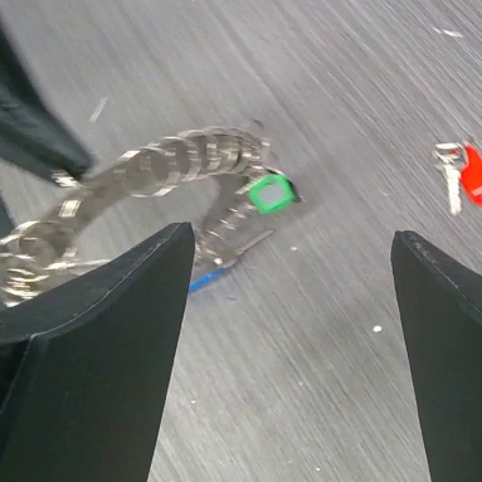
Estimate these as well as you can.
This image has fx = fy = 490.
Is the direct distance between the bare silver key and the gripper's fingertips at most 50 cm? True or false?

true

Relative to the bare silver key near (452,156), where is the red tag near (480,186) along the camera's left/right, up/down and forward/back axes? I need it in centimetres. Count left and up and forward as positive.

[-1.8, -2.2, -0.8]

